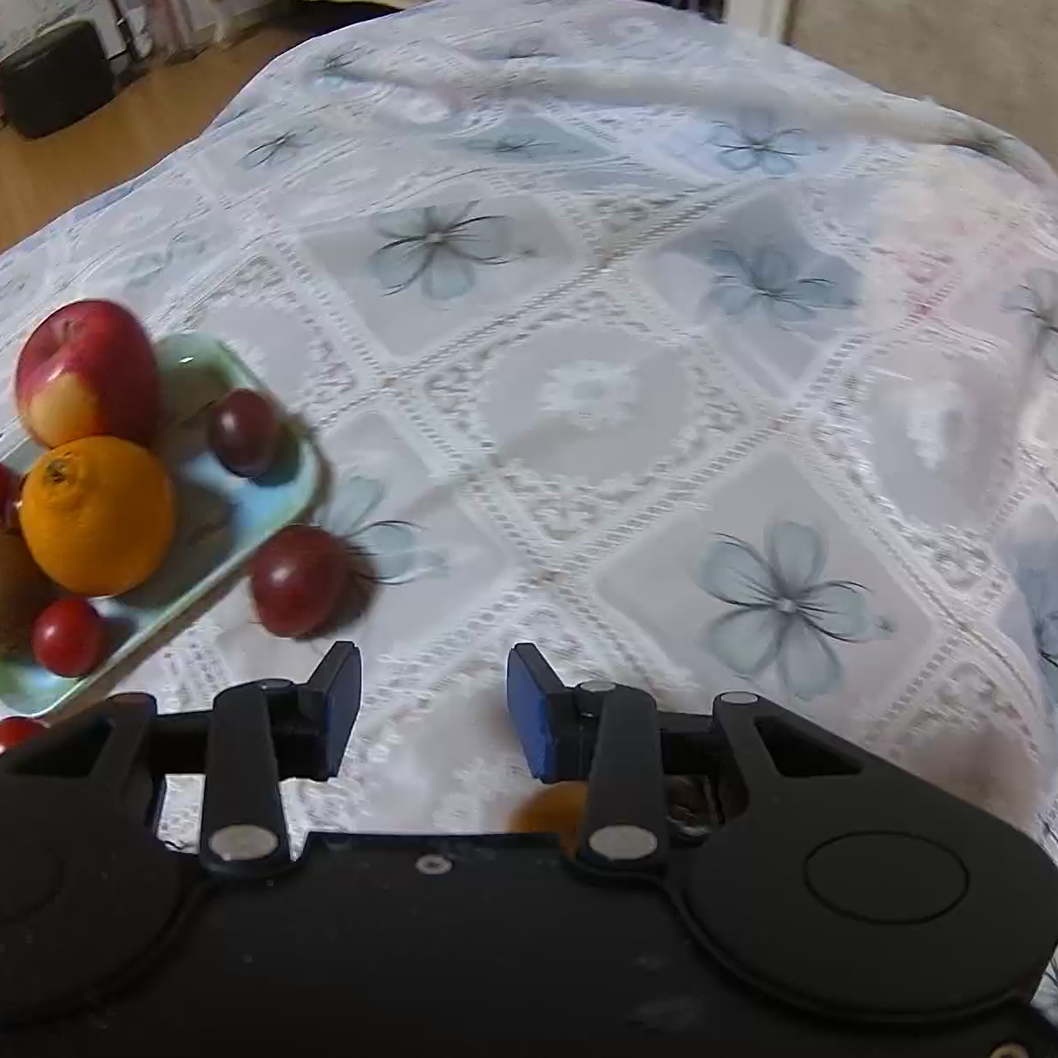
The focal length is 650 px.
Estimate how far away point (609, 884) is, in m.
0.052
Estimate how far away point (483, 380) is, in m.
0.292
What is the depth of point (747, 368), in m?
0.279
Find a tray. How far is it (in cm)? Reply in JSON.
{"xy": [230, 515], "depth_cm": 27.9}
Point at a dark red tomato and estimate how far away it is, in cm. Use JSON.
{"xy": [302, 566], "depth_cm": 23.1}
